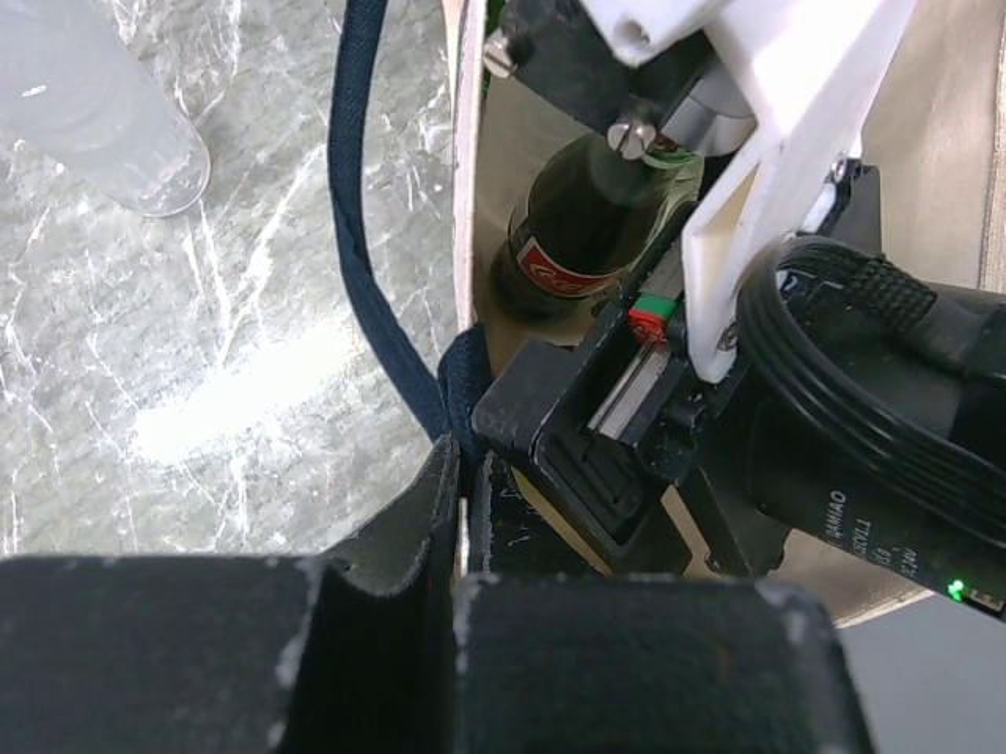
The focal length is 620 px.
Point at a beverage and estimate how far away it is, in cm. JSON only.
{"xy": [79, 98], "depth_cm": 25.6}
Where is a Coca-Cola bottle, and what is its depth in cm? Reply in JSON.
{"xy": [582, 226], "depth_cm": 23.1}
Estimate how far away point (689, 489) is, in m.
0.124
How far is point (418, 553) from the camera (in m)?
0.081
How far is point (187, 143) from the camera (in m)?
0.347
